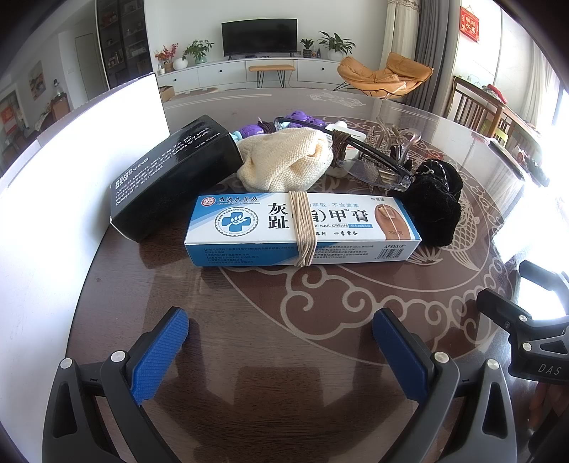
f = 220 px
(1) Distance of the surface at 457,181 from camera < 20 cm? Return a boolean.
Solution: True
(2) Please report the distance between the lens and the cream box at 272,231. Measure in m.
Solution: 0.115
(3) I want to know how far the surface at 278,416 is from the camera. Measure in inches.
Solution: 3.4
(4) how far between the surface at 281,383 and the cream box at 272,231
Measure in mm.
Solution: 80
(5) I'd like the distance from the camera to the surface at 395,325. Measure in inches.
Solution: 3.4
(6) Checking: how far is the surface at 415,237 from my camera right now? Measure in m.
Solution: 0.107
